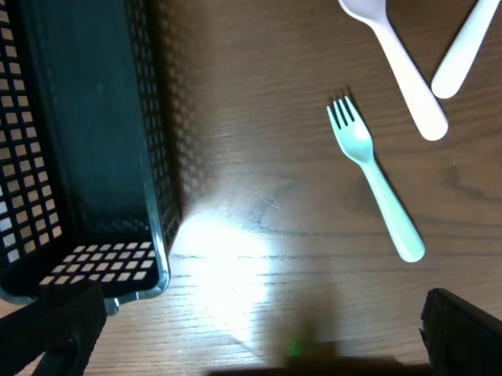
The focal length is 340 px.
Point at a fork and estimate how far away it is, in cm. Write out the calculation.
Pixel: (352, 135)
Edge pixels: (335, 100), (415, 261)
Size in the image = √((415 − 335)² + (261 − 100)²) = 180 px
Physical size ≈ 15.8 cm
Distance from the camera = focal length × physical size ÷ size in the image = 340 × 15.8 ÷ 180 = 29.8 cm
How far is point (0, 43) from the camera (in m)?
0.244
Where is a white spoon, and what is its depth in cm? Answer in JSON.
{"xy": [423, 111], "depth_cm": 26.7}
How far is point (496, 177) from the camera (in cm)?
28.3
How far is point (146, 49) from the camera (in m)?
0.247
